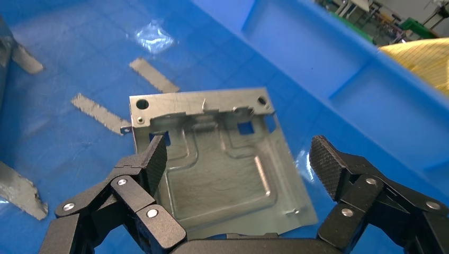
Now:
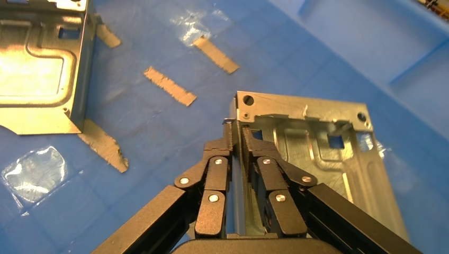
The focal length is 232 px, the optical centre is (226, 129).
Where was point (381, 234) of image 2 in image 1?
on the gripper
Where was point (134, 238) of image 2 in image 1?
on the gripper
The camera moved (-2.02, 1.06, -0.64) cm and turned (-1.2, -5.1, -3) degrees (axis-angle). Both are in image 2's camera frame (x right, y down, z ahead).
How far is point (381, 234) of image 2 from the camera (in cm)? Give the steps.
In image 1: it moves with the camera, so can't triangulate
Depth ≈ 7.0 cm
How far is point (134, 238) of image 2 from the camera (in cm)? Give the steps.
In image 1: it moves with the camera, so can't triangulate
Depth ≈ 7.0 cm
